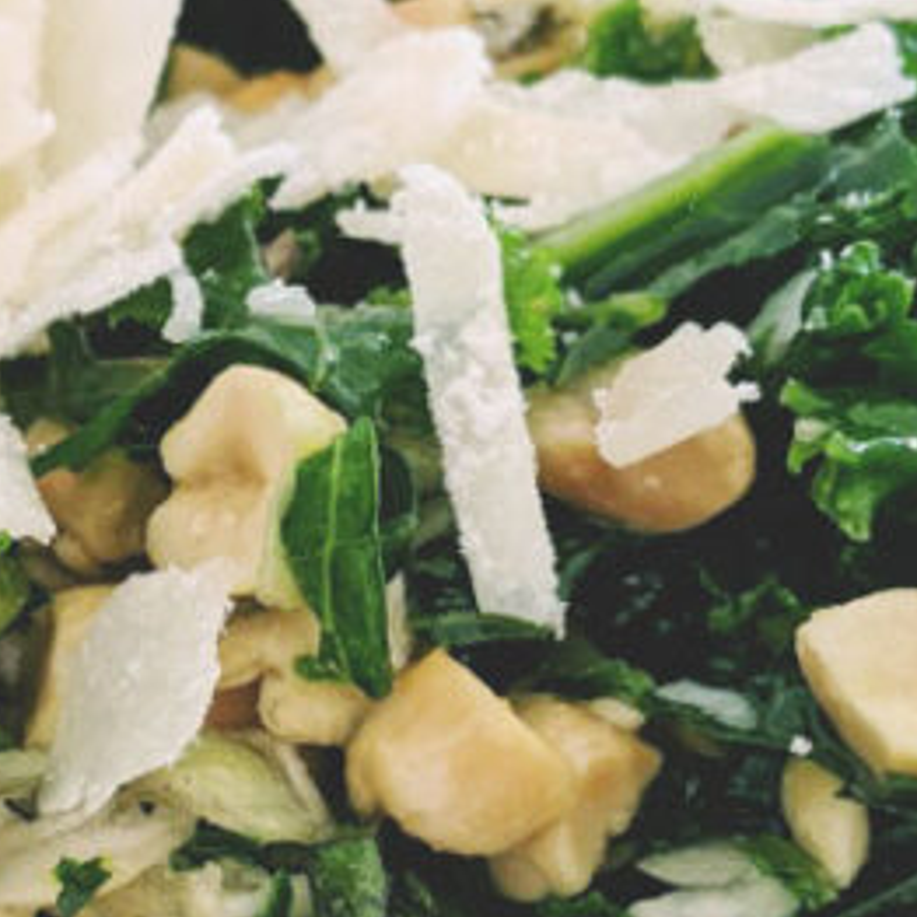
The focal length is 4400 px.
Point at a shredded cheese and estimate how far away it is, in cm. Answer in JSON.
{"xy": [477, 397], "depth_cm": 17.8}
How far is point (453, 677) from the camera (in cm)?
17.5
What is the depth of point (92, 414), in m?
0.186
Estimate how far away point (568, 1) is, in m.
0.209
